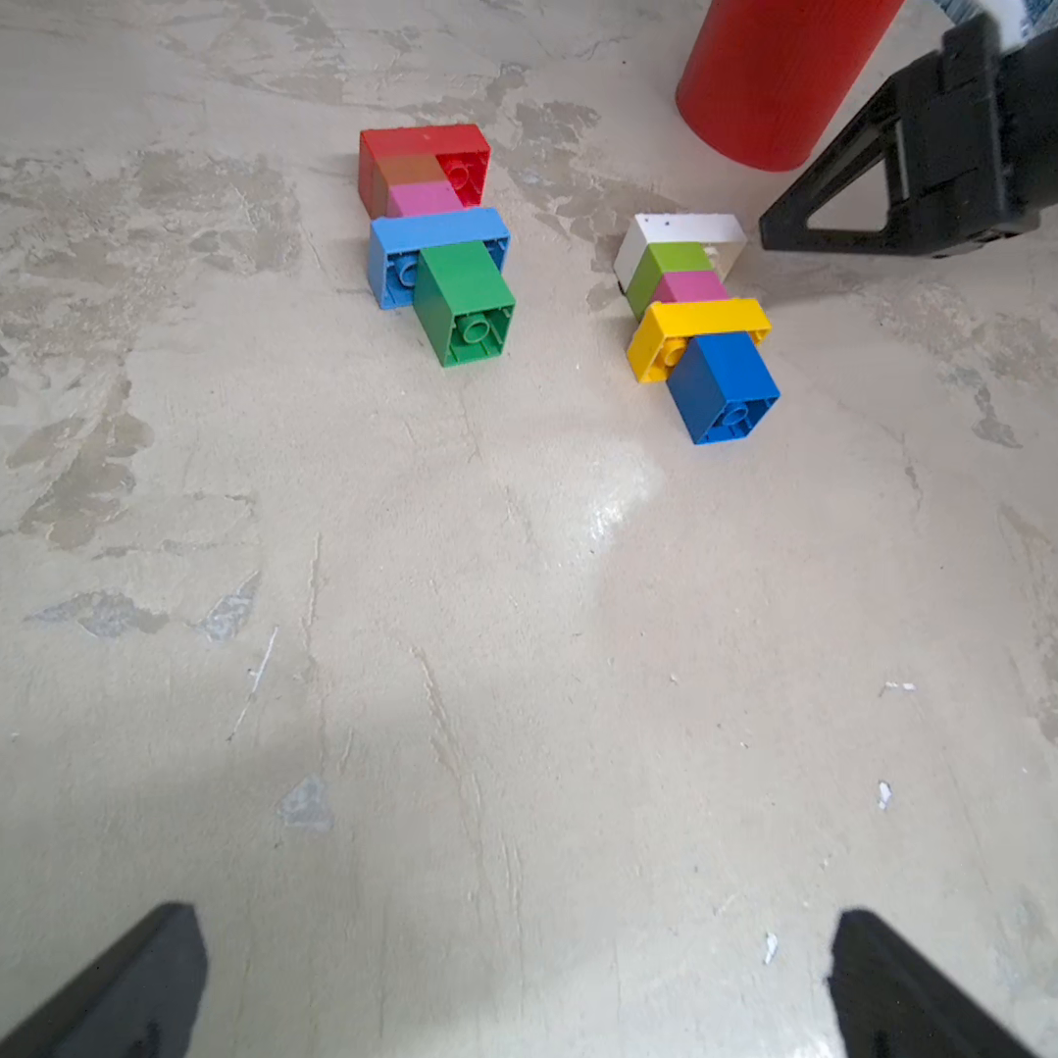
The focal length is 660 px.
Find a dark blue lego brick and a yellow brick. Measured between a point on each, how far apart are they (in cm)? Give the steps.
Dark blue lego brick: at (721, 382), depth ≈ 30.1 cm
Yellow brick: at (675, 322), depth ≈ 31.0 cm
Offset across the image ≈ 3.5 cm
Depth offset = 31.0 − 30.1 = 0.9 cm
Total distance = √(offset across the image² + depth offset²) = √(3.5² + 0.9²) = 3.6 cm
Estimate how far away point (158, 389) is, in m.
0.27
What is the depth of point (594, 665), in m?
0.26
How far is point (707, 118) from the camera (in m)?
0.43
